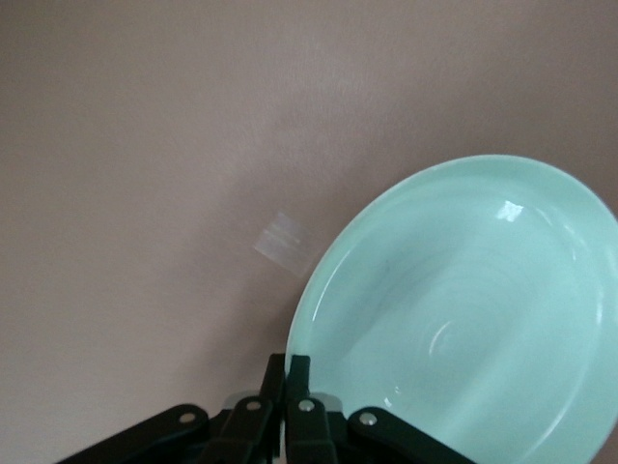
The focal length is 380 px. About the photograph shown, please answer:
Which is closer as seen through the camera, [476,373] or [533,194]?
[533,194]

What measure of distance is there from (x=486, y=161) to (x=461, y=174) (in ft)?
0.038

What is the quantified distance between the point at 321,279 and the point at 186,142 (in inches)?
3.83

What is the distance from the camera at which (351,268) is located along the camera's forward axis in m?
0.170

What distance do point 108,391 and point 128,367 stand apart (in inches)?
0.77

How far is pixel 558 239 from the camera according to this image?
0.588 feet

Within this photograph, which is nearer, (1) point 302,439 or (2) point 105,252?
(1) point 302,439

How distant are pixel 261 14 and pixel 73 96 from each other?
0.337 feet

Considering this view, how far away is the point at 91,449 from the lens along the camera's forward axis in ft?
0.314

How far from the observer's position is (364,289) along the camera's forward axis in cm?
17.5

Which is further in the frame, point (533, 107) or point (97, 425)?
point (97, 425)

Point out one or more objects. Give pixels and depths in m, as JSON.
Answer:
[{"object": "green plate", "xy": [463, 309], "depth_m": 0.187}]

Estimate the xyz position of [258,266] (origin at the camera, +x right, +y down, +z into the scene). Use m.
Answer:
(-0.028, 0.016, 0.198)

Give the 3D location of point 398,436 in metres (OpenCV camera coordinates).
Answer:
(0.023, 0.054, 0.101)

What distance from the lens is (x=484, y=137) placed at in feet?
0.604

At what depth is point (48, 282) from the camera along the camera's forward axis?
20.3cm

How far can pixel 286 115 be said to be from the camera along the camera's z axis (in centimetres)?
18.6

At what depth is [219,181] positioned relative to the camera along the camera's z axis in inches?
7.55
